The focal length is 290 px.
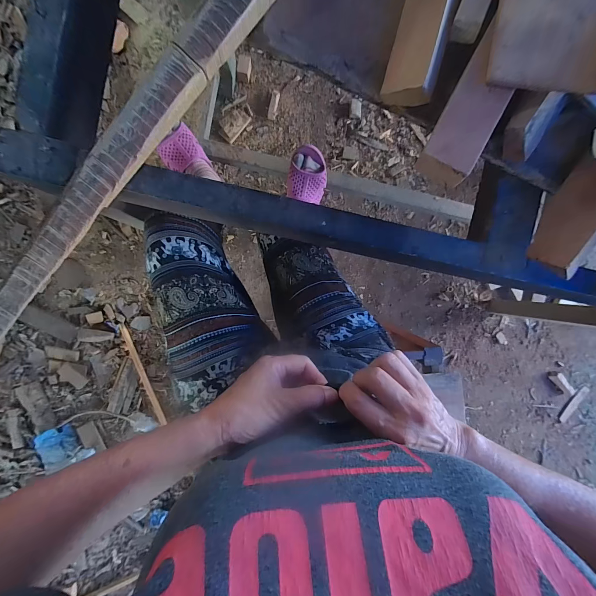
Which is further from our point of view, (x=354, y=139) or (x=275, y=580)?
(x=354, y=139)

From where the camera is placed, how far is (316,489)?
17.0 centimetres

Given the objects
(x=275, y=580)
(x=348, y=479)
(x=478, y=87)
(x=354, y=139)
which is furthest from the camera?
(x=354, y=139)

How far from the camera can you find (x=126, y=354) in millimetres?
1009

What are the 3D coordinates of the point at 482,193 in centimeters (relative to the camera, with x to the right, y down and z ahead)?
(23.5, -13.3, 37.3)

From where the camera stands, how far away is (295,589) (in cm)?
14.0

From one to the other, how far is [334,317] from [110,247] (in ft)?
2.860

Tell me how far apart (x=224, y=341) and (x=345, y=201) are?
0.736 m

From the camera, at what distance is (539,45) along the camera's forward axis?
0.885 ft

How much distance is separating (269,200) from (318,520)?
289mm

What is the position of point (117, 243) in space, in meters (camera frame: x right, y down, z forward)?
(-0.598, -0.180, 0.971)

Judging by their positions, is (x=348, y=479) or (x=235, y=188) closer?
(x=348, y=479)

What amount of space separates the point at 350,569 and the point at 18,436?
1.319 metres

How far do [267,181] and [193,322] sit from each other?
0.697 metres

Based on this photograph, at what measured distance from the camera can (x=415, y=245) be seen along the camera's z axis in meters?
0.344

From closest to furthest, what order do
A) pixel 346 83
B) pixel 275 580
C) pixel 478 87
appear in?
pixel 275 580 → pixel 478 87 → pixel 346 83

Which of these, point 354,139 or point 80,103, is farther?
point 354,139

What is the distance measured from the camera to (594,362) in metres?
1.112

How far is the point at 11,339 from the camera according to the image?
96.1 cm

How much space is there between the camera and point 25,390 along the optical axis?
0.970 meters

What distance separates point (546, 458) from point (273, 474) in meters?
1.417

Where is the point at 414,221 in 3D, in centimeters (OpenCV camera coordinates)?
(41.0, -26.9, 103.2)

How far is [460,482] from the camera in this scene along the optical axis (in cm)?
17.5
